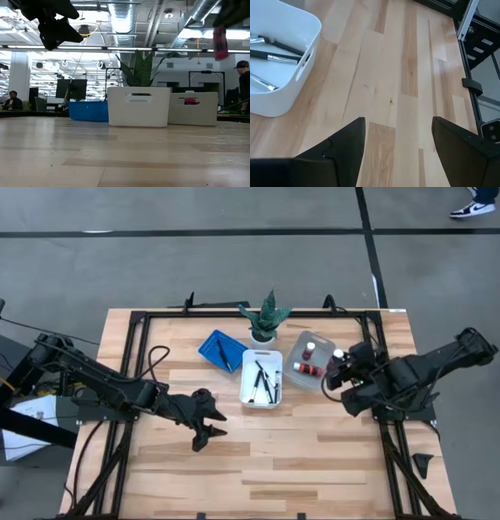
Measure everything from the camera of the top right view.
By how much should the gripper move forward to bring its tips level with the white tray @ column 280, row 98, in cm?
8.0 centimetres
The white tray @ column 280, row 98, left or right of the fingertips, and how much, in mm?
Left 130 millimetres
